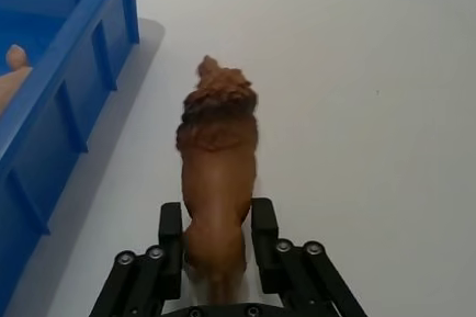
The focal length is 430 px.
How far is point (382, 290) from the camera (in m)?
0.19
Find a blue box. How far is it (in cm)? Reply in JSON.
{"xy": [80, 76], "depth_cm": 20.9}
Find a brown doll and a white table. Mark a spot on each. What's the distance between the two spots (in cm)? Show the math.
Brown doll: pixel (217, 154), depth ≈ 17.3 cm
White table: pixel (426, 38), depth ≈ 30.9 cm
Difference across the image ≈ 16.8 cm
Depth difference = 30.9 - 17.3 = 13.6 cm
Straight-line distance = sqrt(difference across the image^2 + depth difference^2) = sqrt(16.8^2 + 13.6^2) = 21.6 cm
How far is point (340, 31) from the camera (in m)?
0.31
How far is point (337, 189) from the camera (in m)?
0.22
